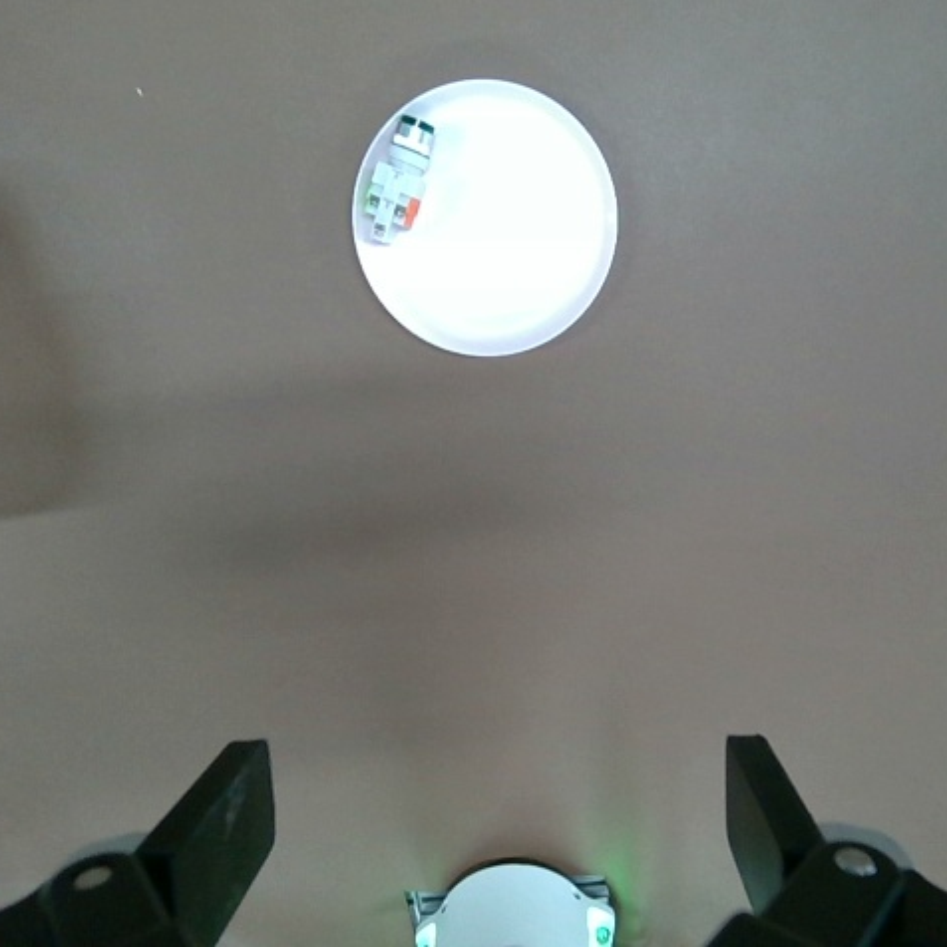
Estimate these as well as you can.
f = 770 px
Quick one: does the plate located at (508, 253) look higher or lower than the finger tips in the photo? higher
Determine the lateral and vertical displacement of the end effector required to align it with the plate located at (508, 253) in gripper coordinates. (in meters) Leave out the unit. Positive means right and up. [-0.015, 0.171]
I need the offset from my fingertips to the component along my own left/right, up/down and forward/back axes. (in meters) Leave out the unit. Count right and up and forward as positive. [-0.088, 0.208, 0.372]
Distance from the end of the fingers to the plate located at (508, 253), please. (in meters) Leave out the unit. 0.447
